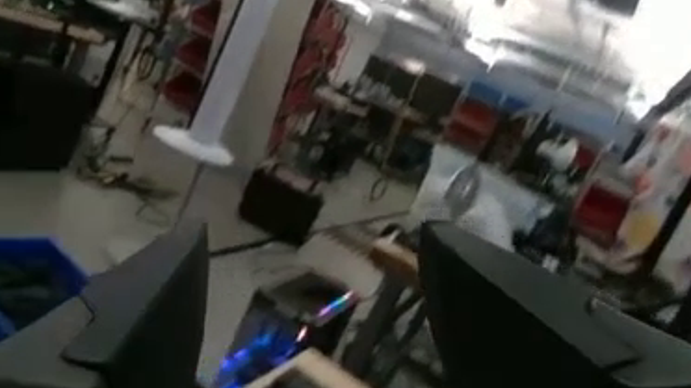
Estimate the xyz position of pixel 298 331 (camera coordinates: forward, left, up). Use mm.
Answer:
(1859, 150, -415)

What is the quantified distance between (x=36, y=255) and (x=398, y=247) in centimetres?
133.4

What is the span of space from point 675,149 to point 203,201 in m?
2.867

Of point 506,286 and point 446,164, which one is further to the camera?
point 446,164

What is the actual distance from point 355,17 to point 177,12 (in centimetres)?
159.3

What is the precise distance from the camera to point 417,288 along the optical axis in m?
1.714

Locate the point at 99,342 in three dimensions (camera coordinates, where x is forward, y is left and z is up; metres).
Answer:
(0.061, 0.026, -0.015)

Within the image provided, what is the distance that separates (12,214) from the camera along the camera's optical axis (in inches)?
107.34

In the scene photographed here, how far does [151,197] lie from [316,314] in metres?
2.157

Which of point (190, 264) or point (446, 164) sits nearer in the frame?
point (190, 264)

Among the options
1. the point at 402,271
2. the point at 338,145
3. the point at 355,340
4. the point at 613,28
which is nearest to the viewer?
the point at 402,271

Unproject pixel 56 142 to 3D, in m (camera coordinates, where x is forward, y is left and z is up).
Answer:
(3.329, 1.694, 0.299)

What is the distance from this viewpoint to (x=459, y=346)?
0.309ft

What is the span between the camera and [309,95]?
5278 mm

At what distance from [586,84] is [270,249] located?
116.24 inches

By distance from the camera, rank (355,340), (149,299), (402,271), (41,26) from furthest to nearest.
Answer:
1. (41,26)
2. (355,340)
3. (402,271)
4. (149,299)

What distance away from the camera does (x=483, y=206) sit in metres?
1.964

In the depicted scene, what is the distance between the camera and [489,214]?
6.454 feet

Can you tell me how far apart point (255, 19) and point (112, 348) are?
307.5 cm

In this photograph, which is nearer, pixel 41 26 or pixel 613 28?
pixel 41 26

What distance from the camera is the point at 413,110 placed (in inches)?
213.10

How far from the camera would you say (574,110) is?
5.049 m

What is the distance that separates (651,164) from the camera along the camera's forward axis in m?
3.718
